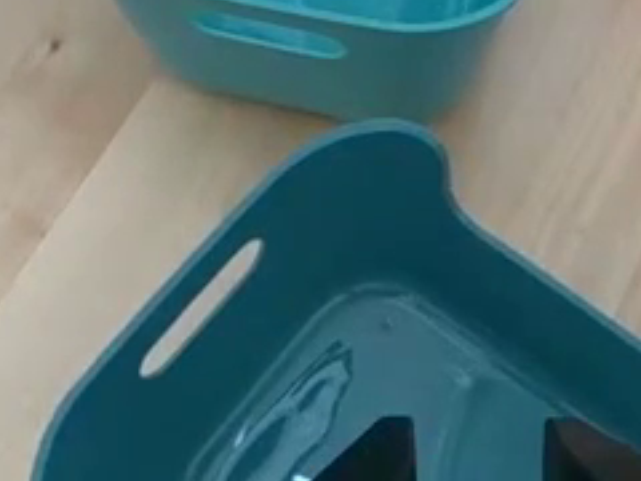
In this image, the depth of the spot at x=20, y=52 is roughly 33.8 centimeters.
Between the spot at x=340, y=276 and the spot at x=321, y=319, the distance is 1.6 centimeters.
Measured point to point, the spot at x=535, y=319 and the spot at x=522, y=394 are 3.2 centimeters apart.
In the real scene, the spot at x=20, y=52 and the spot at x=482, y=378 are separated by 20.7 centimeters, point to point.
